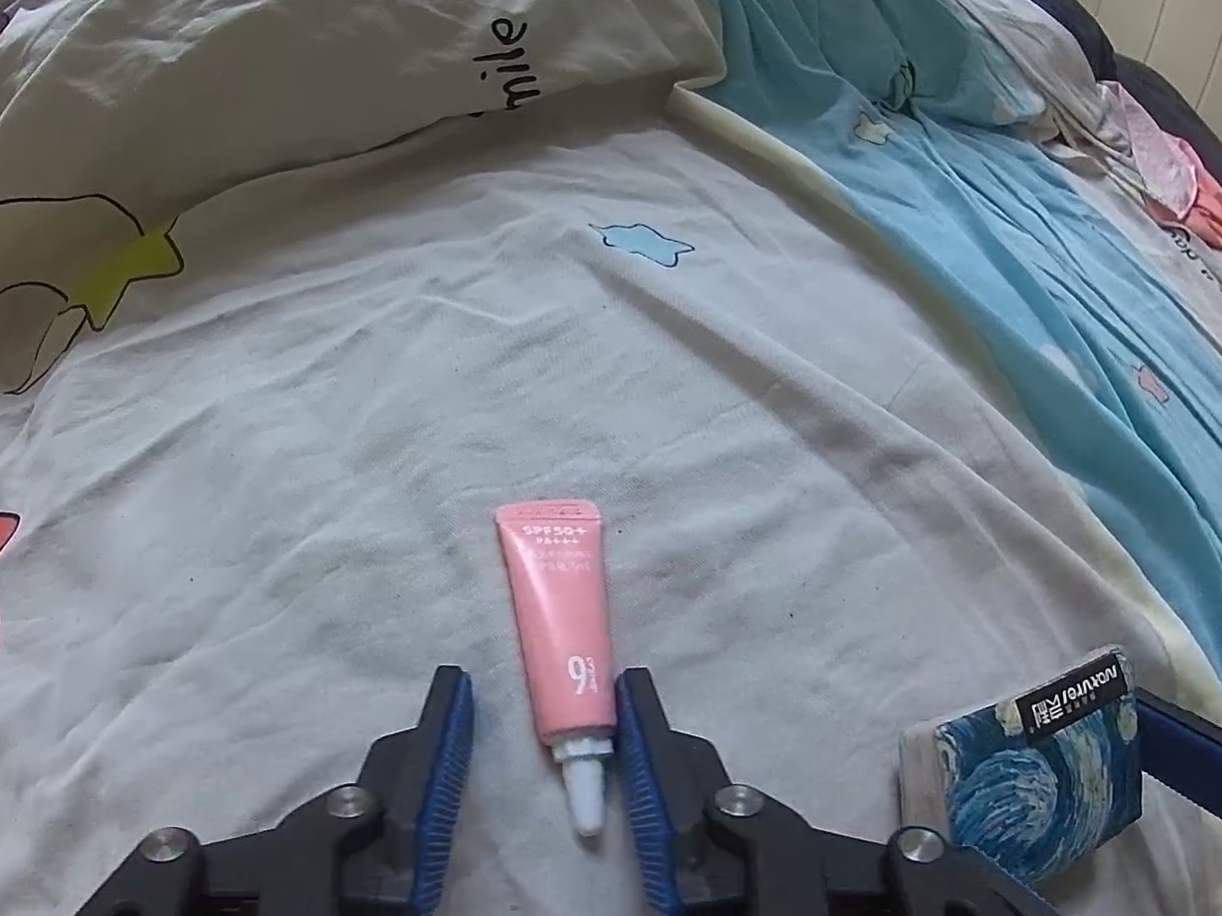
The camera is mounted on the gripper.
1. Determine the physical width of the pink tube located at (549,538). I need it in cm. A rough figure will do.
2cm
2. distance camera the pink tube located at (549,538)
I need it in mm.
133mm
